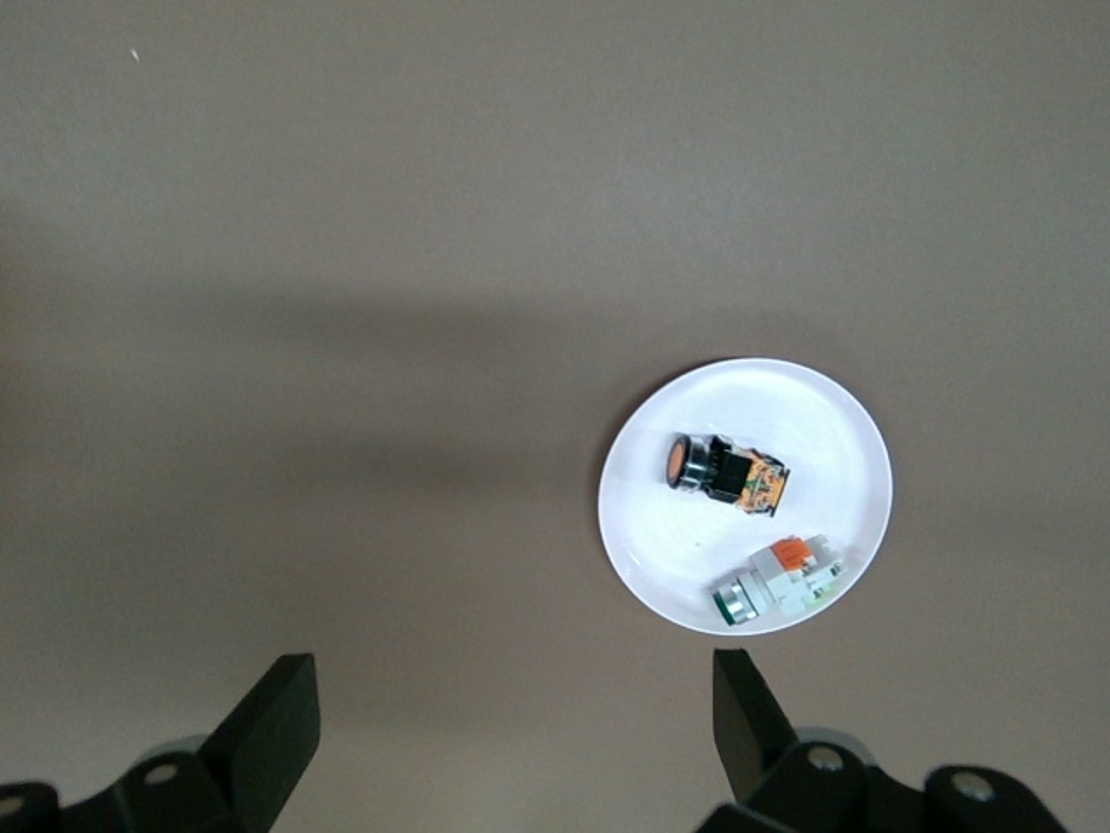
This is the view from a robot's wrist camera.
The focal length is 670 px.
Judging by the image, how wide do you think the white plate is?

0.186 metres

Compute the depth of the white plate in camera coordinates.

0.443 metres

